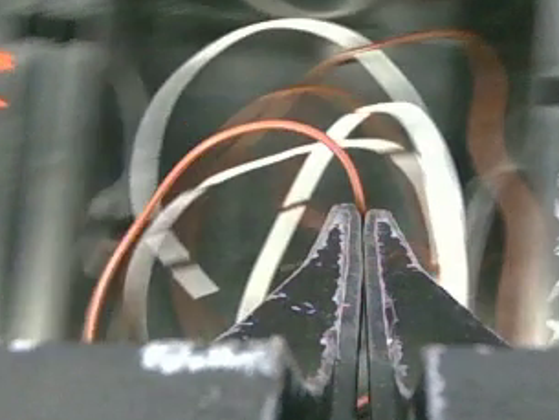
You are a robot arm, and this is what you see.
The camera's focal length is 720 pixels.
Distance of the spot at pixel (17,21) from the lens? No need to be exact.
16 centimetres.
Which one's further back, the spot at pixel (54,110) or the spot at pixel (220,316)?
The spot at pixel (220,316).
How far off is the spot at pixel (54,110) from the spot at pixel (510,87)? No need to be exact.
11 centimetres.
Guess how far the spot at pixel (510,87) is from the lens. No need to be exact.
17 centimetres.
is the spot at pixel (550,50) further away than 38 centimetres from cam
Reply YES or NO.
NO.
Is the distance from the camera to the spot at pixel (536,254) greater than the distance to the spot at pixel (420,85)? Reply YES or NO.
NO.
distance from the spot at pixel (550,50) to the spot at pixel (220,316)? No need to be exact.
13 centimetres.
